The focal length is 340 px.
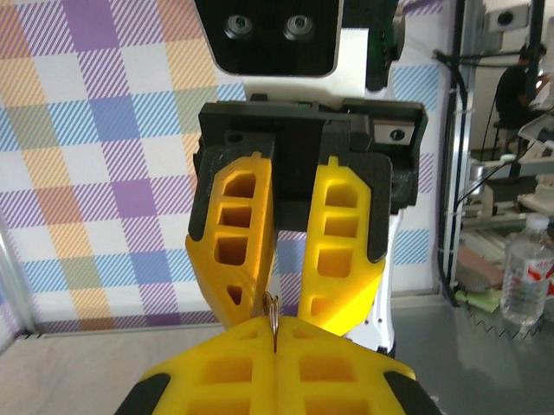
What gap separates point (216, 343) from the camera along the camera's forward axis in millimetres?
75

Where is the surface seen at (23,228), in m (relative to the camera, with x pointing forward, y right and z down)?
(0.789, -0.582, 0.047)

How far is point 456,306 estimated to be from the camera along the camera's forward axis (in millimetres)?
749

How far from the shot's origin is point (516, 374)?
1.888 ft

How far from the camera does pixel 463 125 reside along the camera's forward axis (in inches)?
26.29

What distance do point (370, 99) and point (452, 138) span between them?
24.73 inches

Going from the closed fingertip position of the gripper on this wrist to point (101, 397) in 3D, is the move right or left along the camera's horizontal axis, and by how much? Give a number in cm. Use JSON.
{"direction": "left", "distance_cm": 31.3}

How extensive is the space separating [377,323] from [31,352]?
2.487 feet

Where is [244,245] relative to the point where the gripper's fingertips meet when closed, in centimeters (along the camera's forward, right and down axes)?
(2.1, -1.0, -2.3)

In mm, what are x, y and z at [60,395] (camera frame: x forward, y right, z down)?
(627, -395, 349)

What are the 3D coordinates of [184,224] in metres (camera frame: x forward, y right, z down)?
(0.783, -0.201, 0.036)

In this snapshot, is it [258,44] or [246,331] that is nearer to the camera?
[246,331]

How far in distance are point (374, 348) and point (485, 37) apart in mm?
587

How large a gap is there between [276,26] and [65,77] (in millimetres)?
733

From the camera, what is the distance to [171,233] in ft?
2.597

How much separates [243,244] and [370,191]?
4.6 cm

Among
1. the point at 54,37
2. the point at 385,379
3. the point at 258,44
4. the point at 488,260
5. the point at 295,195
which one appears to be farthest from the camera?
the point at 488,260

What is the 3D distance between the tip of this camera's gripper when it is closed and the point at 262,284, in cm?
2.6

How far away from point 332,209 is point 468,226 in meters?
1.208

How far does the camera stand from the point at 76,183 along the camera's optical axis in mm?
753

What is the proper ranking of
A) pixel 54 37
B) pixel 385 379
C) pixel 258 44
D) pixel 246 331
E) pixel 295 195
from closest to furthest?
pixel 385 379
pixel 246 331
pixel 258 44
pixel 295 195
pixel 54 37

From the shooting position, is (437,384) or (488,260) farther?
(488,260)

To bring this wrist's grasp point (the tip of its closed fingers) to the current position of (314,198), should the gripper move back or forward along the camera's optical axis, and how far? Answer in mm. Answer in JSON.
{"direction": "forward", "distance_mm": 21}

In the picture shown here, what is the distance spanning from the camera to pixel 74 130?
2.330 feet

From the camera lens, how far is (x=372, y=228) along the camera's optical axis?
108 millimetres

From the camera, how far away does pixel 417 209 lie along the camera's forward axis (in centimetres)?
75.2

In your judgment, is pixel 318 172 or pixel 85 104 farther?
pixel 85 104
